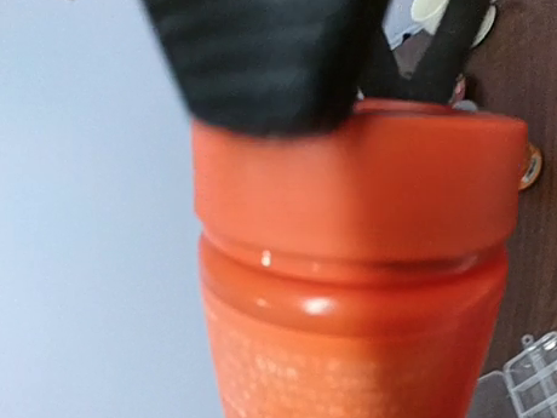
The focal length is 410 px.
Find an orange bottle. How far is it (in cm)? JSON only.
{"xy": [355, 264], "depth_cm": 4.5}
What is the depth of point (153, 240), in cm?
59.4
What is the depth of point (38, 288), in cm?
50.2
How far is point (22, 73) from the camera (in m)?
0.489
